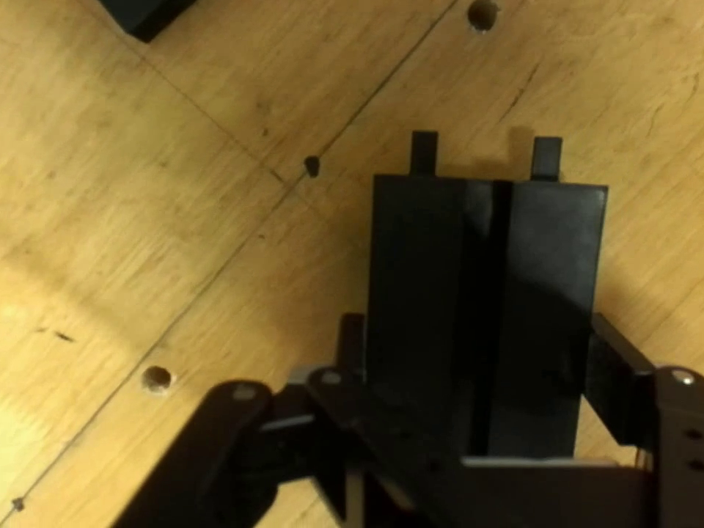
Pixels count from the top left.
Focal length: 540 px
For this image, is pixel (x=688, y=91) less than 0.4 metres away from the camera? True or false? True
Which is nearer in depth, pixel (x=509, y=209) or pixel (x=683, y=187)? pixel (x=509, y=209)
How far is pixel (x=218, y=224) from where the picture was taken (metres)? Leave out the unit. 0.177
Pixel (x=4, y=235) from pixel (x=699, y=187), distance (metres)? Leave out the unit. 0.227
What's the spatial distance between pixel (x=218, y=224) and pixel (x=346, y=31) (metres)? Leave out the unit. 0.073
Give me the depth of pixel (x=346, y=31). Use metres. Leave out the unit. 0.167
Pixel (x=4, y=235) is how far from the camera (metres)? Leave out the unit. 0.180
